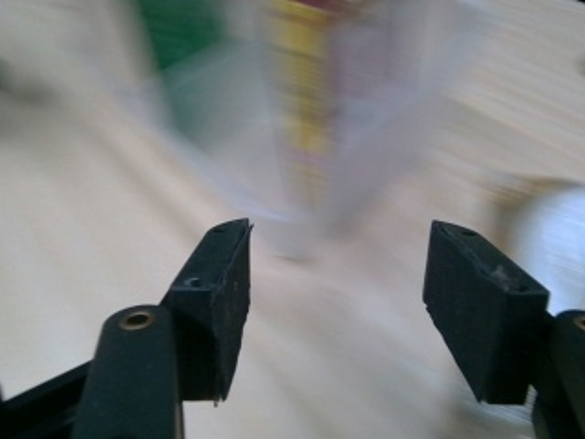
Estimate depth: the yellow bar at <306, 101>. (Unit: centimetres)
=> Looks like 16.1 cm.
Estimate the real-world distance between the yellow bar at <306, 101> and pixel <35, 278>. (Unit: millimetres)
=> Roughly 182 mm in a straight line.
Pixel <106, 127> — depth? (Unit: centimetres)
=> Roughly 29.6 cm.
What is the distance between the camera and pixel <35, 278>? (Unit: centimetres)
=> Approximately 22.4 cm.
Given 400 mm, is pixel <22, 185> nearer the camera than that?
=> yes
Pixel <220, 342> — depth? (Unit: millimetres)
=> Its depth is about 73 mm.
